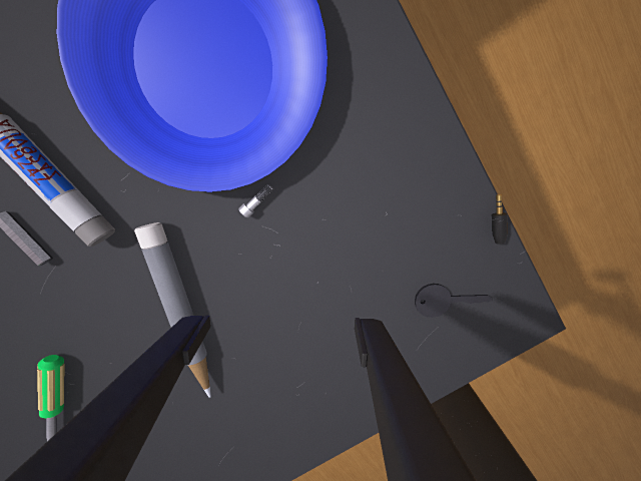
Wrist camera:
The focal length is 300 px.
i need the depth for the plate located at column 196, row 83
a. 28.5 cm b. 18.7 cm
Answer:
b. 18.7 cm
how far apart the bolt located at column 255, row 201 and the plug located at column 499, row 222
a. 16.9 cm b. 9.0 cm
Answer:
a. 16.9 cm
From where this photo was taken, how far away is the screwdriver located at column 50, row 391?
a. 23.0 cm b. 11.6 cm
Answer:
a. 23.0 cm
Does the bolt located at column 255, row 201 lie beyond 9.3 cm of the camera?
a. No b. Yes
Answer:
b. Yes
How much distance lies between the screwdriver located at column 50, row 391 and the plate located at column 196, row 83, point to point?
a. 15.2 cm b. 25.0 cm
Answer:
b. 25.0 cm
Is the marker located at column 170, row 289 at less than 10 cm from the camera?
a. Yes b. No
Answer:
b. No
Find the distance between pixel column 459, row 339 and the marker located at column 170, row 289.
a. 40.3 cm b. 22.4 cm
Answer:
b. 22.4 cm
What's the z-distance of pixel column 338, row 236 from the camera?
a. 22.0 cm b. 11.7 cm
Answer:
a. 22.0 cm
